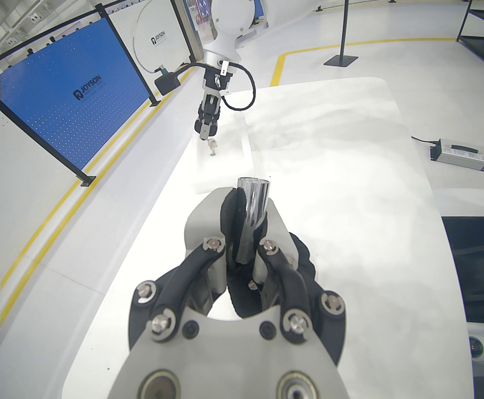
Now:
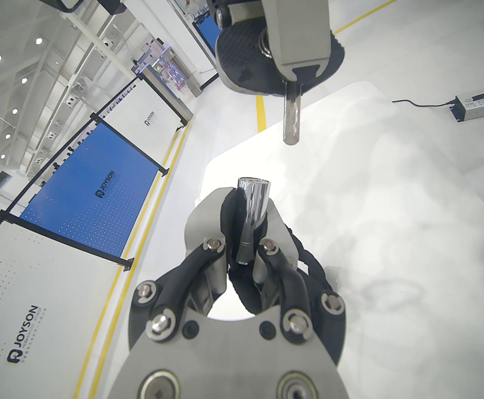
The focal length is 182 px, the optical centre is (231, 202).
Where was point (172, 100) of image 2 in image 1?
[189, 29]
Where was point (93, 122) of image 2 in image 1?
[94, 16]
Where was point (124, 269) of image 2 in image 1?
[82, 184]
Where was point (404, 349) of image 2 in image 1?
[340, 253]
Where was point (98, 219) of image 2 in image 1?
[69, 121]
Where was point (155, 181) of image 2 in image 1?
[142, 108]
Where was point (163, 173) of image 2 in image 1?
[152, 104]
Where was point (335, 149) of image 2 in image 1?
[338, 119]
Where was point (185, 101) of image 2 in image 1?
[201, 37]
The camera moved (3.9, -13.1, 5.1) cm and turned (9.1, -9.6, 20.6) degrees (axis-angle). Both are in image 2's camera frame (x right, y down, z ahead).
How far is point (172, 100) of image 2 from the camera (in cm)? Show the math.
Match in image 1: (189, 29)
Lens distortion: too large to triangulate
Estimated depth ≈ 356.2 cm
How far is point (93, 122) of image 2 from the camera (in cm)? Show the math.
Match in image 1: (94, 16)
Lens distortion: too large to triangulate
Estimated depth ≈ 219.8 cm
